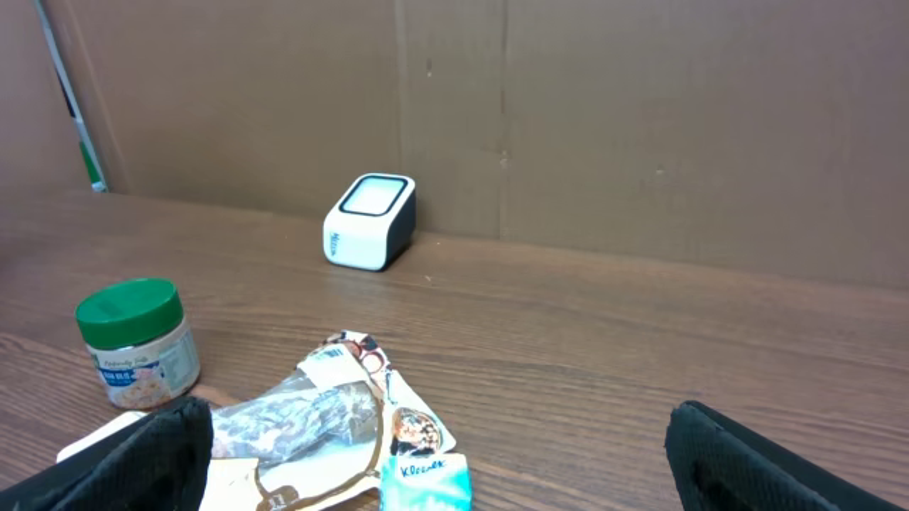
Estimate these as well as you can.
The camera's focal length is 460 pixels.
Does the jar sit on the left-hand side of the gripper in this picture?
yes
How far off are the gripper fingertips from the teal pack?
The gap is 19.8 cm.
